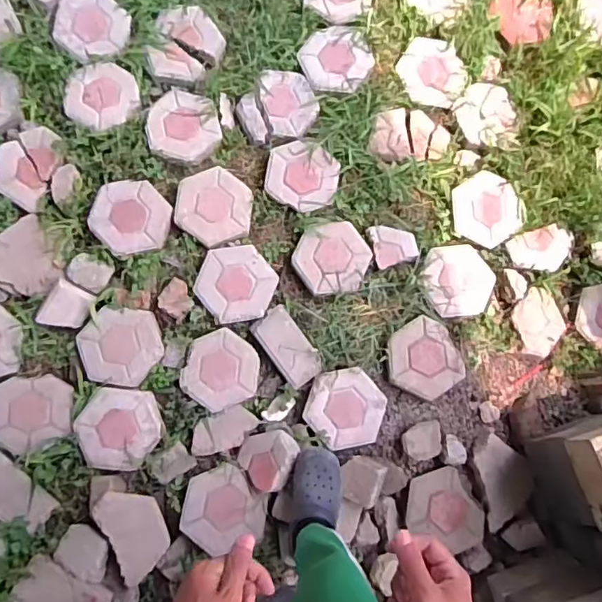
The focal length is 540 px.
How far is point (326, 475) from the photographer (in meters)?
1.275

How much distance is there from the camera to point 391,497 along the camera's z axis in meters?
1.357

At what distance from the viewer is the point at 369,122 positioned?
1.495m

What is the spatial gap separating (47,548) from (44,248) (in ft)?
2.413

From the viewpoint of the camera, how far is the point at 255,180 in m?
1.488

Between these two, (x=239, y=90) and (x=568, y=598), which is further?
(x=239, y=90)

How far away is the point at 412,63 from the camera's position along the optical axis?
1503 mm

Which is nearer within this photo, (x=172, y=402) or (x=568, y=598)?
(x=568, y=598)

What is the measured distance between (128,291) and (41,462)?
1.503ft

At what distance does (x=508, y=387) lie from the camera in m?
1.439

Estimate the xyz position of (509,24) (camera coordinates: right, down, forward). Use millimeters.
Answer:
(604, -799, 1534)

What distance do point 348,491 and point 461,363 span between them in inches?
16.95

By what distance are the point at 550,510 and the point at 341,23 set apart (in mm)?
1426

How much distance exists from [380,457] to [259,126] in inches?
37.15

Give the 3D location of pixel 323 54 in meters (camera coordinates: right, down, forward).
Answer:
(0.065, -0.690, 1.506)

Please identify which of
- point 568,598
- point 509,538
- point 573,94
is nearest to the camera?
point 568,598

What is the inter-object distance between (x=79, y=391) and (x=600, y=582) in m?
1.286

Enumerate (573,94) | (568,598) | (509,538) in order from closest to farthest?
(568,598)
(509,538)
(573,94)

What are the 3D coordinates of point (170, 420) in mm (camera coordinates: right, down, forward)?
(-329, 303, 1391)

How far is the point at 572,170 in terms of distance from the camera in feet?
4.772

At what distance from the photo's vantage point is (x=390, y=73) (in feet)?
4.954

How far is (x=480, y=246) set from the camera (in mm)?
1488

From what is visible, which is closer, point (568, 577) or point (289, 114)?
point (568, 577)
